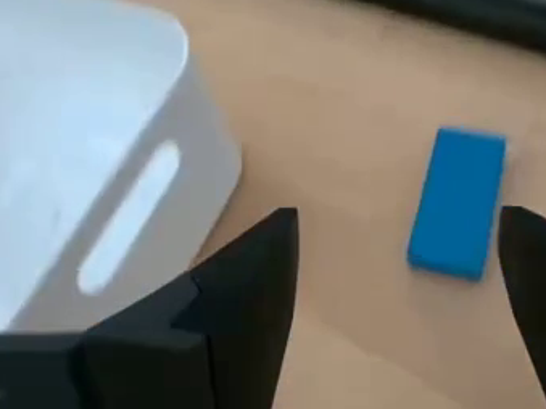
In this image, the blue bar block near 453,223 sits on the gripper's right.
